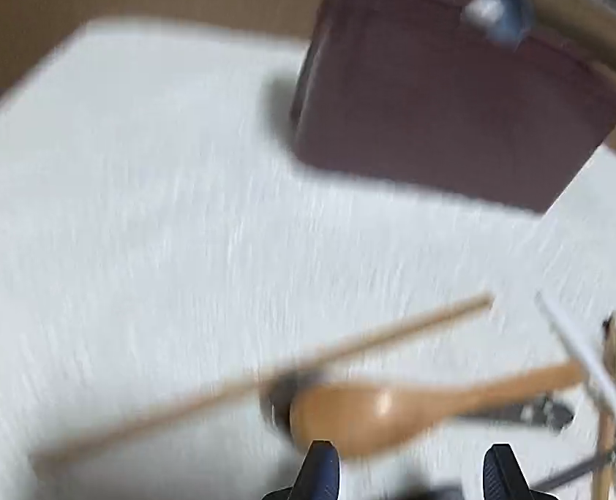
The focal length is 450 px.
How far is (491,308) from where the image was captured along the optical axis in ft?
0.675

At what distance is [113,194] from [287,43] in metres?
0.243

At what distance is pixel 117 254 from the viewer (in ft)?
0.597

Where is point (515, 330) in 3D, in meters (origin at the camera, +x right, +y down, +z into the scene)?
(0.100, 0.037, 0.200)

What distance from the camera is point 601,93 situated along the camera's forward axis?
20.4 centimetres

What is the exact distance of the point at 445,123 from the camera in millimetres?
224

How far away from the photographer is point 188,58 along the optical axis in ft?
1.055

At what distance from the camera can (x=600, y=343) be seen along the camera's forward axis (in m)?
0.208

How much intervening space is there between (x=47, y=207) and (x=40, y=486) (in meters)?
0.128

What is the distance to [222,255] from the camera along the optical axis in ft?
0.636

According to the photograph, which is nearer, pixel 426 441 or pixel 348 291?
pixel 426 441

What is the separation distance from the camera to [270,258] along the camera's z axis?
198 millimetres

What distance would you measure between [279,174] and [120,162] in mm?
87

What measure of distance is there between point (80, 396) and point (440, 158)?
210 millimetres

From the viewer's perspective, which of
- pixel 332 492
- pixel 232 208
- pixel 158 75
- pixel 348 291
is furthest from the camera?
pixel 158 75

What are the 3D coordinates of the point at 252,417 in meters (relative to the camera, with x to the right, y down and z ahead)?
(-0.021, 0.056, 0.146)

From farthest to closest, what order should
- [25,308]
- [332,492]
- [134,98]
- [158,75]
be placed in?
[158,75]
[134,98]
[25,308]
[332,492]

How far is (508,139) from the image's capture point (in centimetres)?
23.1

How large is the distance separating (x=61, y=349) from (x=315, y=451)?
104mm

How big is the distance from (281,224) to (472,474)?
139 millimetres

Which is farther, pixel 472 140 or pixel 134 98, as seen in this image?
pixel 134 98

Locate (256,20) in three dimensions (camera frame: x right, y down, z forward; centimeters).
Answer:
(-5.5, -20.4, 36.3)

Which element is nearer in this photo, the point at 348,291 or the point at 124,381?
the point at 124,381
